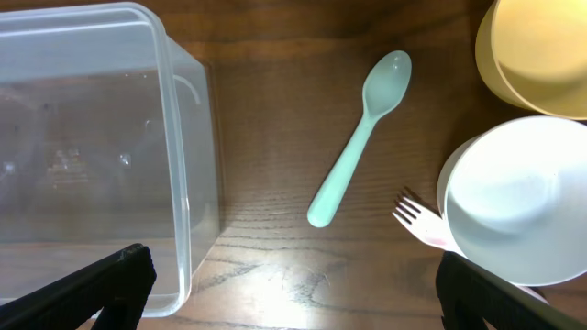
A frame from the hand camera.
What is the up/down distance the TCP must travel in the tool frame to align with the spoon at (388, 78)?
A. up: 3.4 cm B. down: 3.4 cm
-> A.
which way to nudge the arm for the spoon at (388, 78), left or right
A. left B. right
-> B.
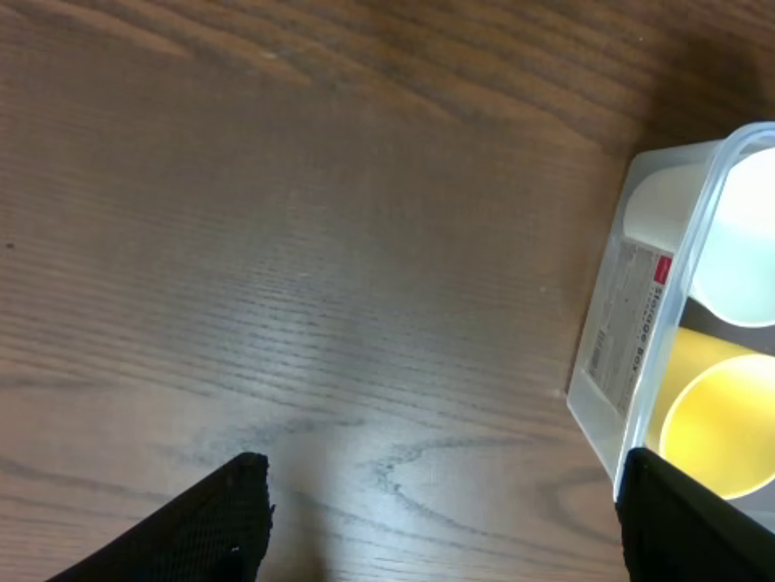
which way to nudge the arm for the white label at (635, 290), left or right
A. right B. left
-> A.
